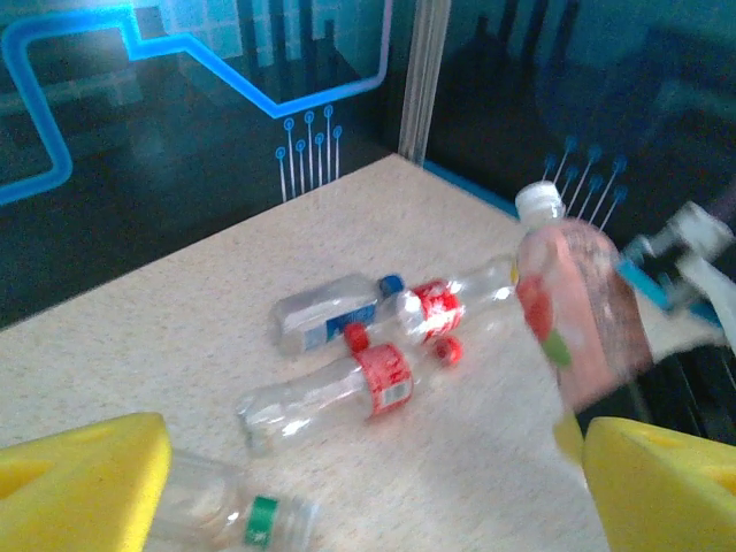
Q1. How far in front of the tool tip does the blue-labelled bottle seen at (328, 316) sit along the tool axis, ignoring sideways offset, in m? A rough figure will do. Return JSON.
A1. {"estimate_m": 0.34}

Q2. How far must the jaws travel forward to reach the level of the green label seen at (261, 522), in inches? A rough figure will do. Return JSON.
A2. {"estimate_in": 6}

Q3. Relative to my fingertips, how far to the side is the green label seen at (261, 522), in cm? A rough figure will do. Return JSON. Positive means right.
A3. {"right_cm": -8}

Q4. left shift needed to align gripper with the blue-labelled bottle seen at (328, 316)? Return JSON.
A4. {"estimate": true}

